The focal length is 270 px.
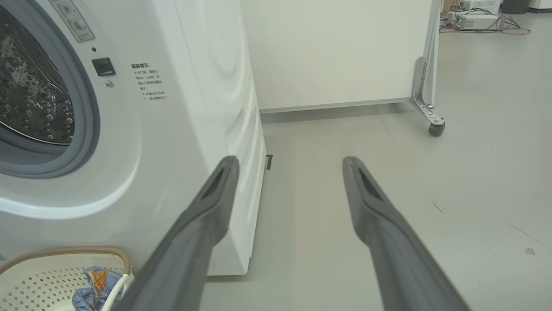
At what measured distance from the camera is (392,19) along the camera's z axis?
900mm

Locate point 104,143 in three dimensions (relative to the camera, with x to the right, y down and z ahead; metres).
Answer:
(-0.248, -0.017, 0.381)

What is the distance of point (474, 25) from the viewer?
2.289 metres

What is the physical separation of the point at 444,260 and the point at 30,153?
2.676ft

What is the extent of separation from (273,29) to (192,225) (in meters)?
0.970

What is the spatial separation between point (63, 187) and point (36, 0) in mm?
282

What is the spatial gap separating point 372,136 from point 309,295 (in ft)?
2.154

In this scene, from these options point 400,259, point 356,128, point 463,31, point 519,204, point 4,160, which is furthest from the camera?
point 463,31

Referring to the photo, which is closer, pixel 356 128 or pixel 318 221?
pixel 318 221

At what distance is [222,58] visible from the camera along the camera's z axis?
0.468m

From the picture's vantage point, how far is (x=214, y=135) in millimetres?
408

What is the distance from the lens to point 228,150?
0.475 m

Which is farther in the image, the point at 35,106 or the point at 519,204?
the point at 519,204

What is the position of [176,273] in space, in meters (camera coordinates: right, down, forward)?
(-0.024, 0.028, 0.062)

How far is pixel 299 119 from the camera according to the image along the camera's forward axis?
3.919 feet

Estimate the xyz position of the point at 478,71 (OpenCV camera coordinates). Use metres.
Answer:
(1.069, -0.446, 1.393)

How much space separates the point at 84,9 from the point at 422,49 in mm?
1015

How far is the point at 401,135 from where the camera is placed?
974 millimetres

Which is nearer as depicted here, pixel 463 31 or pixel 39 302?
pixel 39 302

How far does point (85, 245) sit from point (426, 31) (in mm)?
1146

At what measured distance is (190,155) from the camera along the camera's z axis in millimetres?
363

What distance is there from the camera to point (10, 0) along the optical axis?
283 millimetres

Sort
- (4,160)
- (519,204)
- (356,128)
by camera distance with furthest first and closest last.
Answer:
(356,128)
(519,204)
(4,160)
